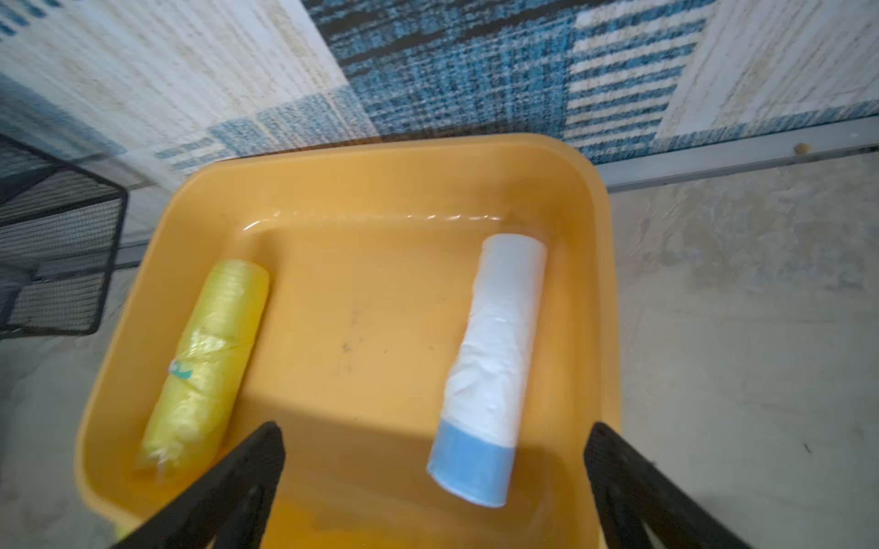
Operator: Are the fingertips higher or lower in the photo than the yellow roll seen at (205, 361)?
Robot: lower
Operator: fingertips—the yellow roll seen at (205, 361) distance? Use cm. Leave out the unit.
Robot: 23.7
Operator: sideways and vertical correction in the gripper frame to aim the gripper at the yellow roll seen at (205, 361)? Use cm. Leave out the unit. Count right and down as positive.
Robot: [-18.4, 8.1]
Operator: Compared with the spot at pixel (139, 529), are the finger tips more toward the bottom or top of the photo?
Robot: top
